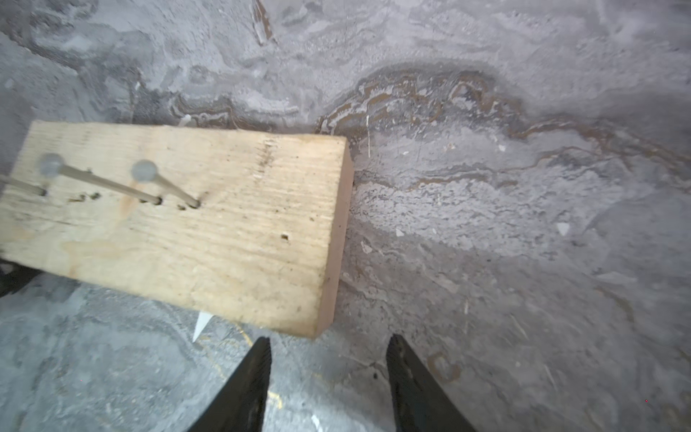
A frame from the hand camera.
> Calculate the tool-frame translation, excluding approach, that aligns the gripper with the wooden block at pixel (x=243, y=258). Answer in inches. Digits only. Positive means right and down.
-1.5, -1.0
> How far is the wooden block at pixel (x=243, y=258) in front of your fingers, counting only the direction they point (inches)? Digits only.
0.8
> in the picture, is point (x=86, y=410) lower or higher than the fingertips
Lower
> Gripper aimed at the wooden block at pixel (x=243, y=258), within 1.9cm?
No
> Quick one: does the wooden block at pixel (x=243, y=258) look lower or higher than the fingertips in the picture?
Higher
